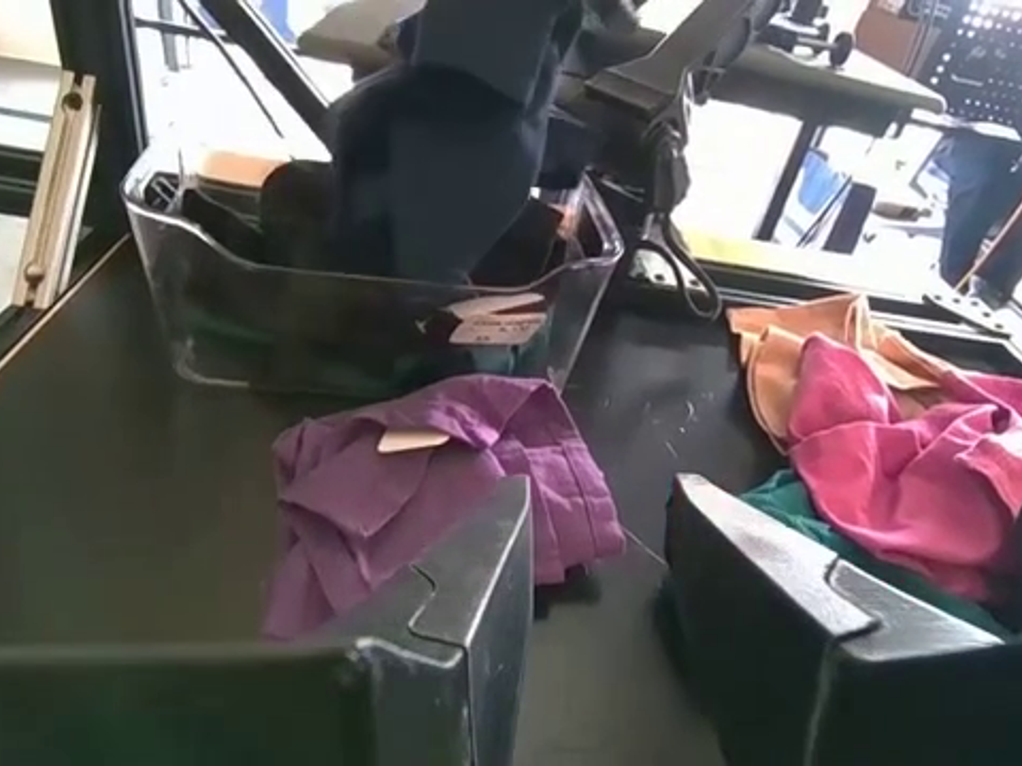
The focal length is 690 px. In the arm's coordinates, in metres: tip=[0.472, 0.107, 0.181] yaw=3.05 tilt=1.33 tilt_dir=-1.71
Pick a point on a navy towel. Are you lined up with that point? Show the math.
Navy towel: pixel (450, 128)
Going straight down, the gripper lands: below the image
Offset right in the image ≈ -0.050 m
Offset up in the image ≈ 0.250 m
Image right, in the arm's axes = (cos(yaw), sin(yaw)) = (cos(3.05), sin(3.05)) = (-0.996, 0.091)
Image up, in the arm's axes = (-sin(yaw), cos(yaw)) = (-0.091, -0.996)
Move = offset right · image right + offset up · image up = -0.050 · (-0.996, 0.091) + 0.250 · (-0.091, -0.996) = (0.027, -0.254) m
Goal = tip + move = (0.472, 0.107) + (0.027, -0.254) = (0.499, -0.147) m
Distance to move = √(0.027² + (-0.254)²) = 0.255 m
Lined up (within 0.02 m)? 0.255 ≥ 0.02, so no
